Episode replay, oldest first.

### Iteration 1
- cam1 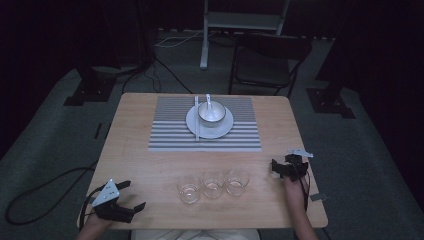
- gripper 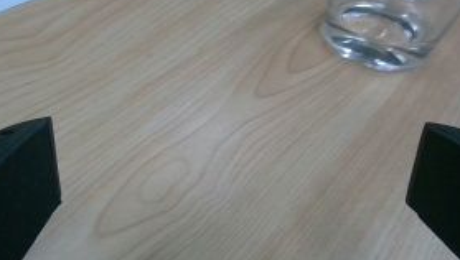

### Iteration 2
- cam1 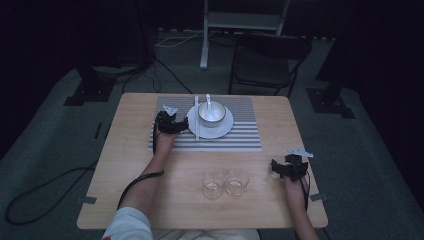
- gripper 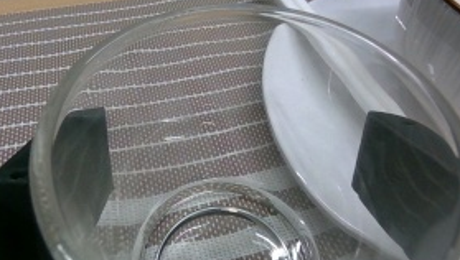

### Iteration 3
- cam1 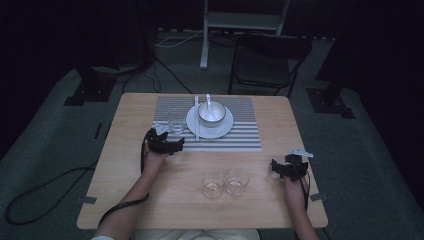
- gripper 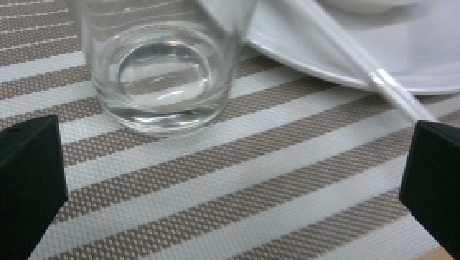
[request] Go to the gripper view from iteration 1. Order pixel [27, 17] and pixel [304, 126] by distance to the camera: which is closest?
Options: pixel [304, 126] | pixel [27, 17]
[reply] pixel [304, 126]
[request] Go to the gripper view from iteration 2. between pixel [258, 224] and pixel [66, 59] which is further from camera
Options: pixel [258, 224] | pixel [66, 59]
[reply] pixel [66, 59]
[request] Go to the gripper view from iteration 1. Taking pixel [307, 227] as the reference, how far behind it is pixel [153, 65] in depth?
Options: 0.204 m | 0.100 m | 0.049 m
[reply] 0.049 m
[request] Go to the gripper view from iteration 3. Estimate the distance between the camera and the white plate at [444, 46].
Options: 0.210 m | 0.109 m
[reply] 0.210 m
